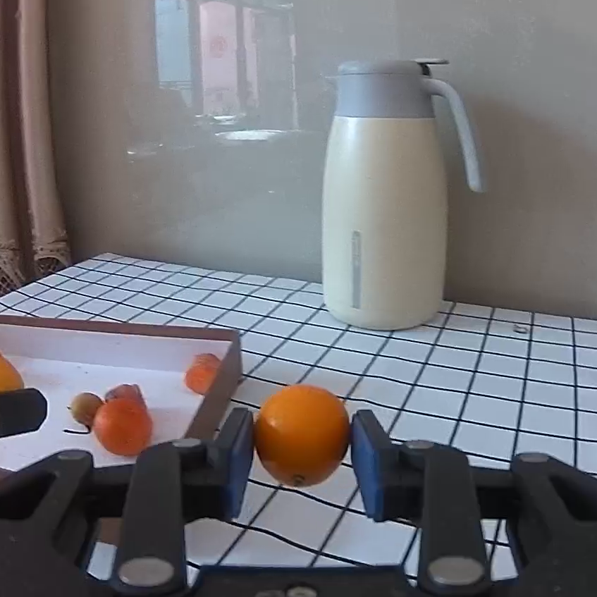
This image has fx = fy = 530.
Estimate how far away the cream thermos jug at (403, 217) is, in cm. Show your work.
Physical span ~ 26.7 cm
Edge pixels: (403, 60), (403, 328)
Span in pixels = 328 - 60 = 268 px
Depth = focal length * physical span / span in pixels = 530 * 26.7 / 268 = 52.8 cm
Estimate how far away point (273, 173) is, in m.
0.685
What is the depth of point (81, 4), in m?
0.733
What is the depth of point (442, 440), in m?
0.368
